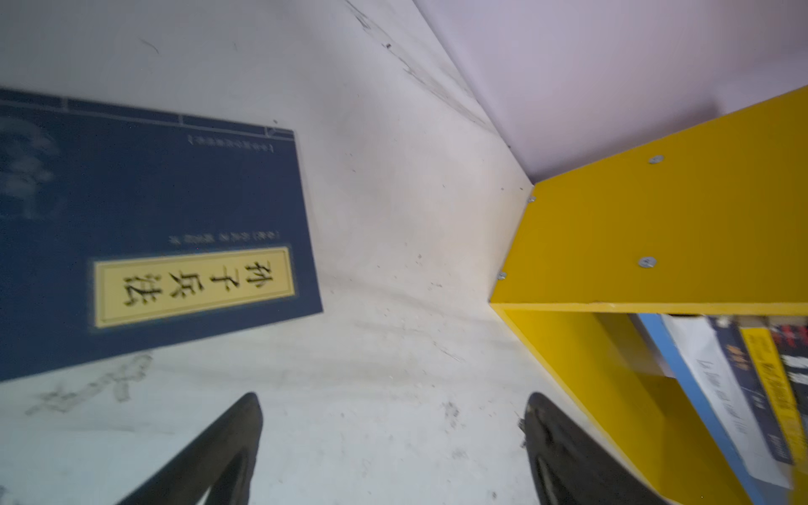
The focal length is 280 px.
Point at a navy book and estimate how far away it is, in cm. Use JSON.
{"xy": [155, 243], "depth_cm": 15.4}
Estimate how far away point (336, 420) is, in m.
0.210
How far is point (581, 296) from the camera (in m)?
0.244
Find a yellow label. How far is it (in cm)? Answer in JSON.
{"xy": [144, 288], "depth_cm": 14.8}
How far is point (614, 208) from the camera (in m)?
0.281
